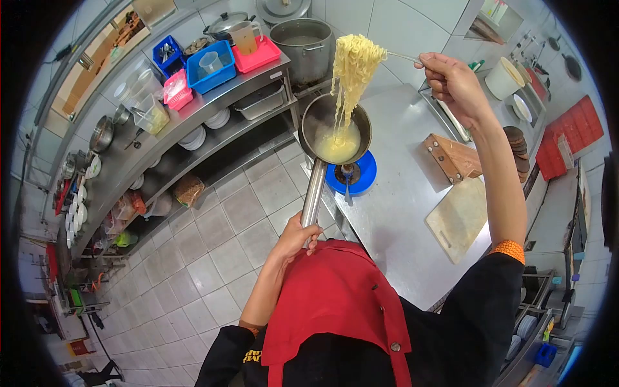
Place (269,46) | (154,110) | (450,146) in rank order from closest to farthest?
1. (450,146)
2. (154,110)
3. (269,46)

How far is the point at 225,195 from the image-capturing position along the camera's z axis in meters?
1.551

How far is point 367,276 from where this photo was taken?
36.4cm

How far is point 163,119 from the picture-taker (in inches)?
26.56

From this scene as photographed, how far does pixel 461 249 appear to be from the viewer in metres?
0.578

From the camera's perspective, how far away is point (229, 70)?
0.672 m

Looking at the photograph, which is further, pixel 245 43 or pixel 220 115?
pixel 220 115

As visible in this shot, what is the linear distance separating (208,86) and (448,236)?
1.176 m

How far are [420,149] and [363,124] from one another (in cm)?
33.5

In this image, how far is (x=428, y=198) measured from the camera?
0.623 meters

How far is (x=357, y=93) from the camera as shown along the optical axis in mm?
319

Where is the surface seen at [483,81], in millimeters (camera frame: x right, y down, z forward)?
(1167, -829, 787)

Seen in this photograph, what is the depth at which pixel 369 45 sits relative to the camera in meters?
0.207

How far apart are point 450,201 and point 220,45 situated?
49.40 inches

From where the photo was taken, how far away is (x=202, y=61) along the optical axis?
24.09 inches

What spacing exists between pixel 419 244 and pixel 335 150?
1.370ft

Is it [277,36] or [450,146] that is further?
[277,36]

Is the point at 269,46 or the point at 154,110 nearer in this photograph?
the point at 154,110

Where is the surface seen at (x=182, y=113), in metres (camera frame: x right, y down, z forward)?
(-0.640, -0.425, 0.741)

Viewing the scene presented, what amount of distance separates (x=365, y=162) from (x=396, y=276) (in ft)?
1.266

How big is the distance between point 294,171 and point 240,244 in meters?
0.720

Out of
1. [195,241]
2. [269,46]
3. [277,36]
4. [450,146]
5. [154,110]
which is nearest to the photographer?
[450,146]

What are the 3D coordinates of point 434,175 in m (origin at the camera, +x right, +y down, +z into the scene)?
(0.448, -0.094, 0.641)
